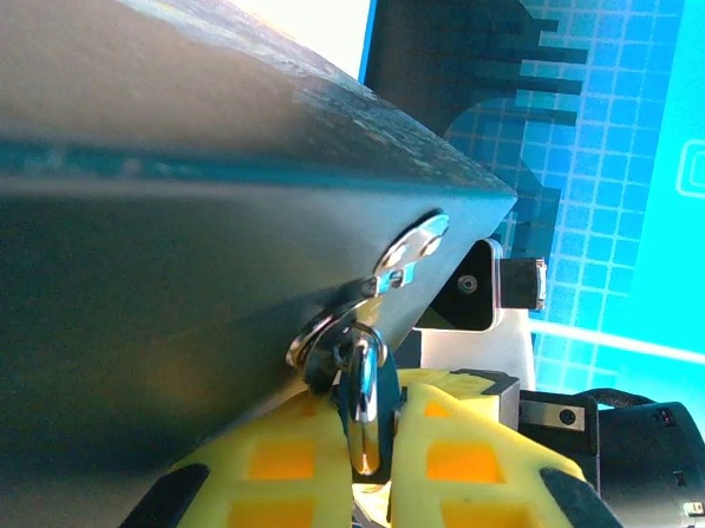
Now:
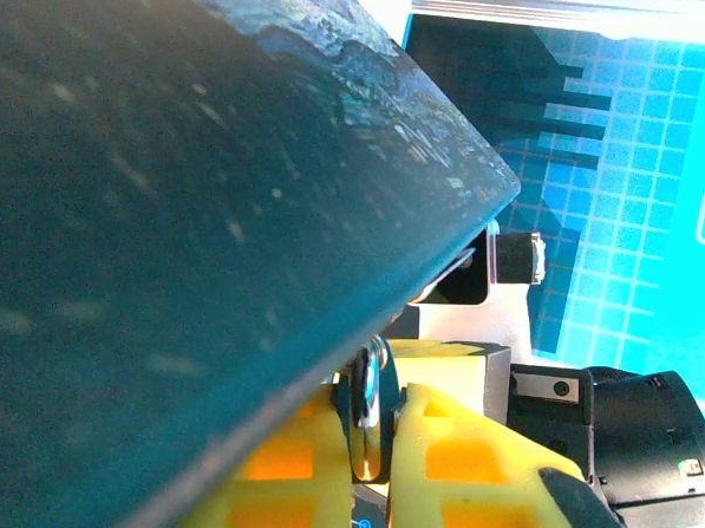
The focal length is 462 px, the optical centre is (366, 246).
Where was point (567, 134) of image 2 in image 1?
[544, 90]
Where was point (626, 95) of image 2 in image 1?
[603, 46]
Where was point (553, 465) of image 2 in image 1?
on the gripper
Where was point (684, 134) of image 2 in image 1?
[662, 83]
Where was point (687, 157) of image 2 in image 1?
[667, 108]
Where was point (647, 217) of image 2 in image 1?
[627, 172]
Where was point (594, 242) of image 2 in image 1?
[575, 200]
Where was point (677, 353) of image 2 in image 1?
[659, 306]
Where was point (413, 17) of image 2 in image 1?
out of view
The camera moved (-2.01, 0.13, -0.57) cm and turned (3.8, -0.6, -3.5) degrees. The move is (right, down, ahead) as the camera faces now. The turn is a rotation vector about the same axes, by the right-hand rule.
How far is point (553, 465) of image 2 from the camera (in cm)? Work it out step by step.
In image 1: it moves with the camera, so can't triangulate
Depth by eye ≈ 6.2 cm
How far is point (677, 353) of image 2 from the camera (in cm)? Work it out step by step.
In image 1: (659, 306)
Lens distortion: small
With the camera's turn undone = (659, 306) rotated by (-3.8, 0.6, 3.5) degrees = (664, 356)
Shift in x = 664 - 677 = -13 px
Pixels from centre = 664 - 366 = 298 px
Depth = (focal length × move right - pixels from centre × move ahead) / shift = (462 × (-2.01) - 298 × (-0.57)) / (-13) = (-928.62 - (-169.86)) / (-13) = -758.76 / (-13) = 58.4 cm
